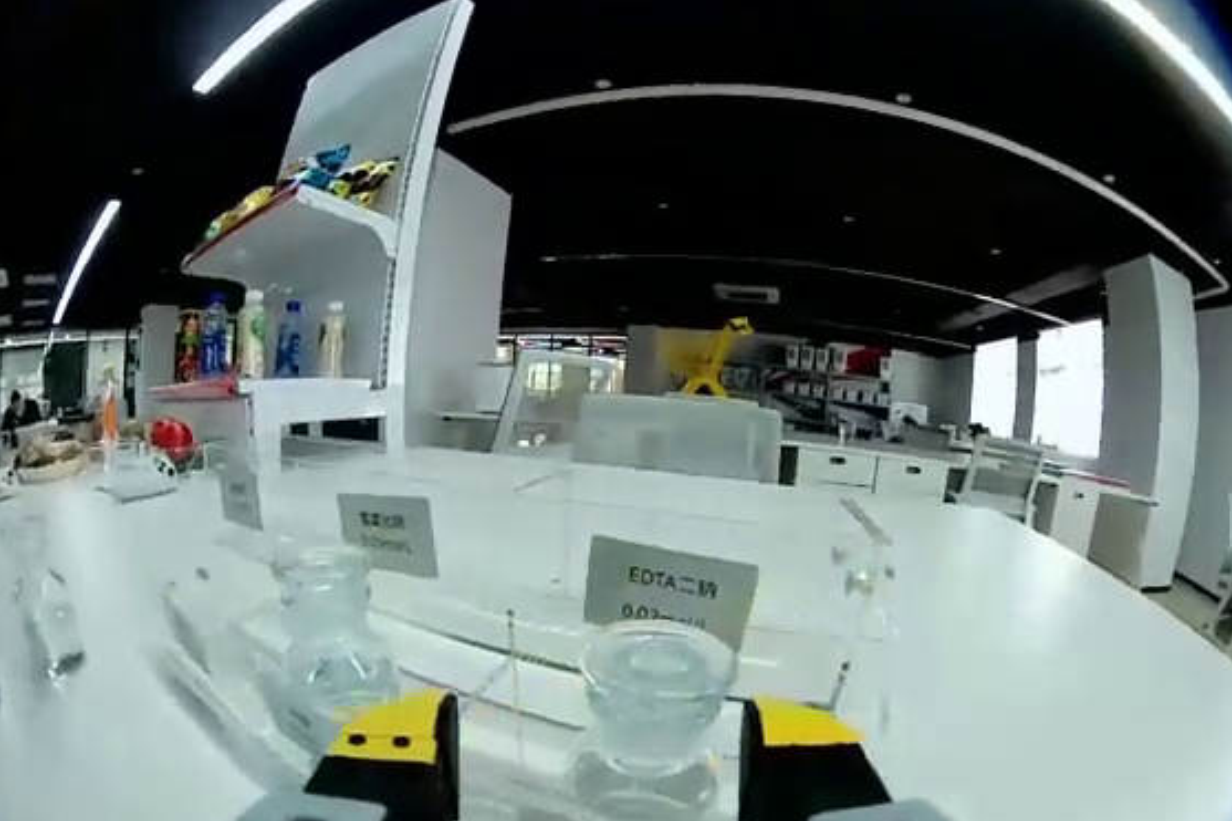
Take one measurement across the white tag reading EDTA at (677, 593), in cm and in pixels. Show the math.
True size ≈ 4.9 cm
Edges: (587, 578), (750, 606)
Size in pixels = √((750 - 587)² + (606 - 578)²) = 165 px
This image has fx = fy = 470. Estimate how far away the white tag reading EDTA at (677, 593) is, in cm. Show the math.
Depth = focal length × true size / size in pixels = 470 × 4.9 / 165 = 14.0 cm
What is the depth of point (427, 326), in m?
2.734
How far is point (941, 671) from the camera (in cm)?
23.2
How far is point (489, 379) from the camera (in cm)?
261.0
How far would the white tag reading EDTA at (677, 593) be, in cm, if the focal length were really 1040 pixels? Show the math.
Depth = focal length × true size / size in pixels = 1040 × 4.9 / 165 = 30.9 cm
